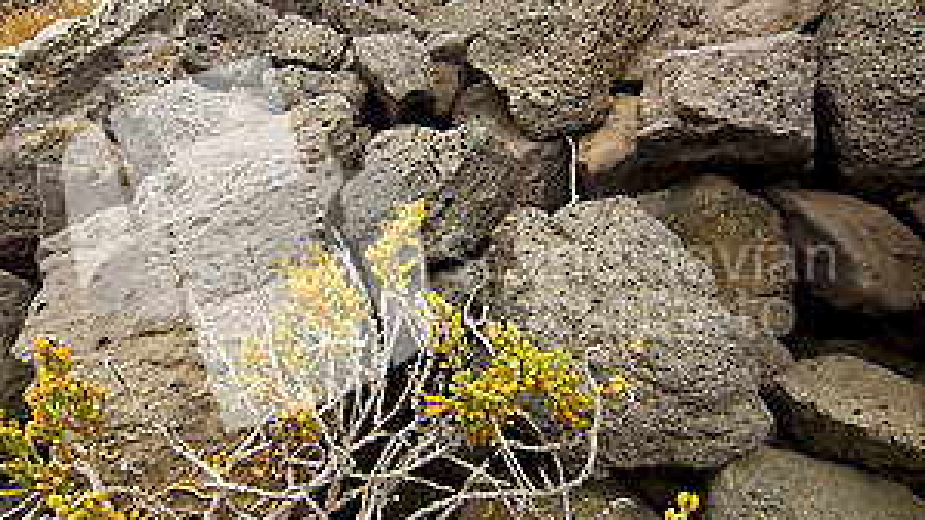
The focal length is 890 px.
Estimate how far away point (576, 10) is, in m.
1.189
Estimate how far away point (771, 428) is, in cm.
88.1
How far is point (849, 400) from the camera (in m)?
0.866
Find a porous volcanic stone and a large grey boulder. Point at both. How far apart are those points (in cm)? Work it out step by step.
Porous volcanic stone: pixel (635, 329), depth ≈ 88.0 cm
Large grey boulder: pixel (184, 242), depth ≈ 103.7 cm
Gap across the image ≈ 49.8 cm
Depth gap = 103.7 − 88.0 = 15.7 cm
Distance = √(gap across the image² + depth gap²) = √(49.8² + 15.7²) = 52.2 cm
